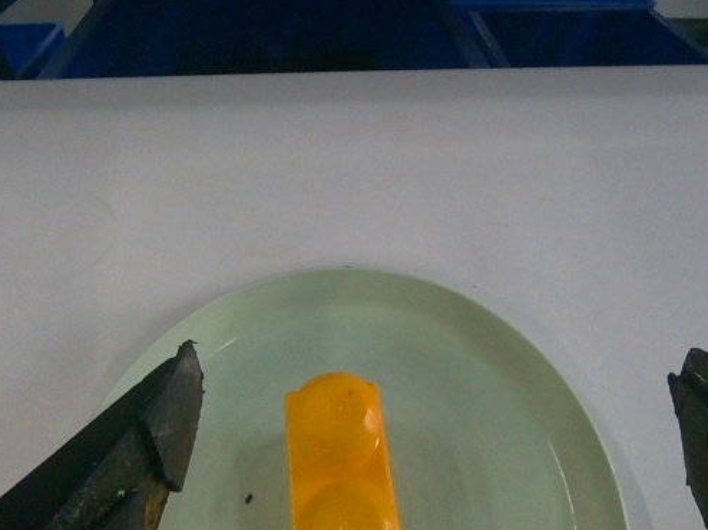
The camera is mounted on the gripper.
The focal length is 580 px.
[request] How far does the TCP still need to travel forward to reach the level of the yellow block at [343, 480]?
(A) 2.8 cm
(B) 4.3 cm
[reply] (A)
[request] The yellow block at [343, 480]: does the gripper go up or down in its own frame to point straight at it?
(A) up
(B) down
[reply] (B)
